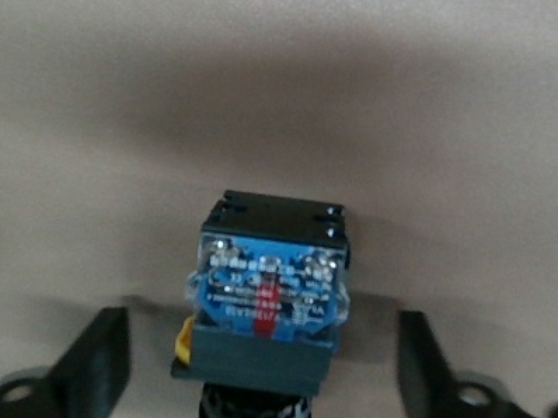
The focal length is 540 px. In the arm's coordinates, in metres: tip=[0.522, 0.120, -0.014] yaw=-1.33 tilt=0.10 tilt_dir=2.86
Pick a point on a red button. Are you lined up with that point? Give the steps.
Red button: pixel (265, 307)
Going straight down, the gripper lands at: (267, 331)
Error right in the image ~ 0.004 m
Error up in the image ~ 0.027 m
Image right, in the arm's axes = (cos(yaw), sin(yaw)) = (cos(-1.33), sin(-1.33)) = (0.238, -0.971)
Image up, in the arm's axes = (-sin(yaw), cos(yaw)) = (0.971, 0.238)
Move = error right * image right + error up * image up = 0.004 * (0.238, -0.971) + 0.027 * (0.971, 0.238) = (0.027, 0.003) m
Target = tip + move = (0.522, 0.120) + (0.027, 0.003) = (0.549, 0.123) m
Length of the move = sqrt(0.027**2 + 0.003**2) = 0.027 m
Lined up (within 0.02 m)? 0.027 >= 0.02, so no
